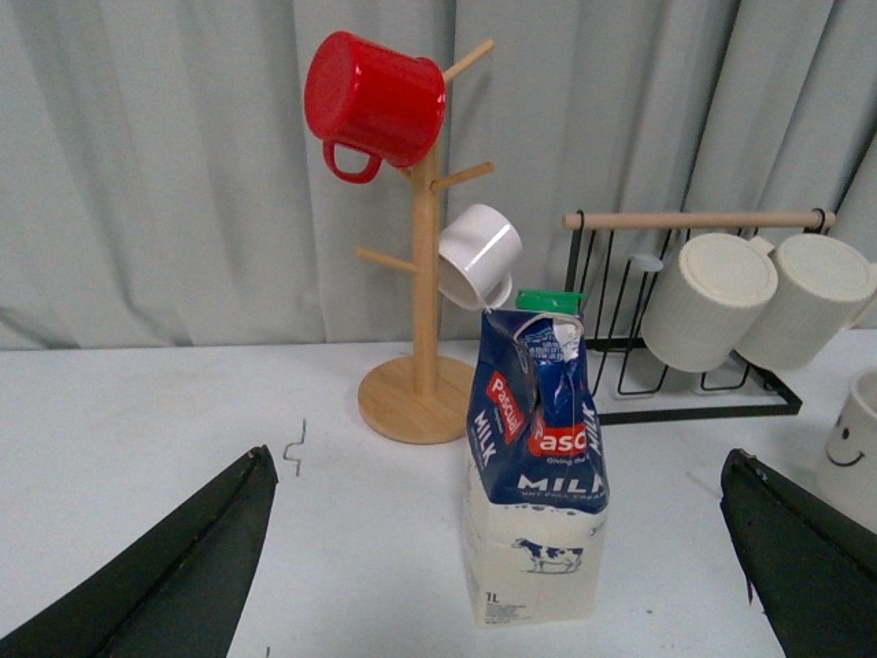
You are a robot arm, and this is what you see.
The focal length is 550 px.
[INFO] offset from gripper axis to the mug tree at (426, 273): Left: 0.7 inches and down: 4.2 inches.
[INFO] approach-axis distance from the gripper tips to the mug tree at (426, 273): 13.0 inches.
